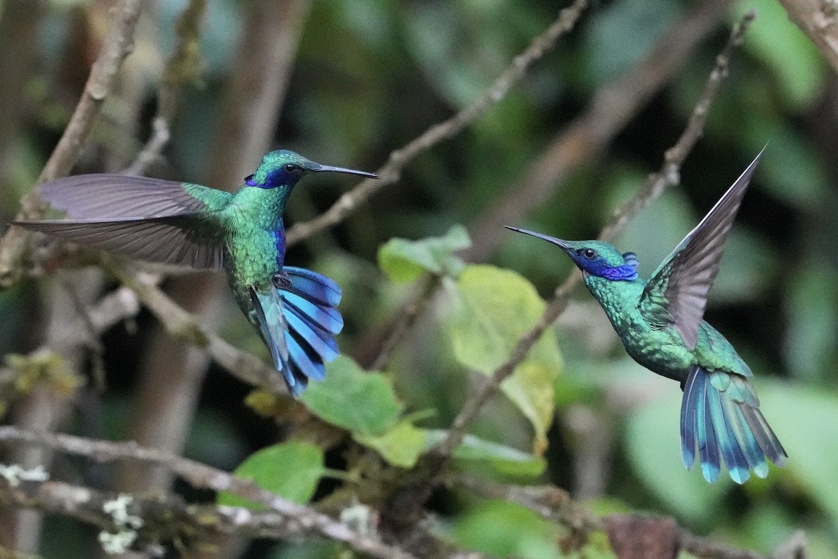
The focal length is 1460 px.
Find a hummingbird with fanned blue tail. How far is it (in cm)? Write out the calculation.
Location: (217, 248)
Edges: (54, 180), (343, 321)
Size in the image = √((343 - 54)² + (321 - 180)²) = 322 px
True size ≈ 11.6 cm
Distance = focal length · true size / size in the image = 1460 · 11.6 / 322 = 52.6 cm
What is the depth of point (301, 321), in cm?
51.4
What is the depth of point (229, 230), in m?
0.537
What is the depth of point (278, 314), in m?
0.515
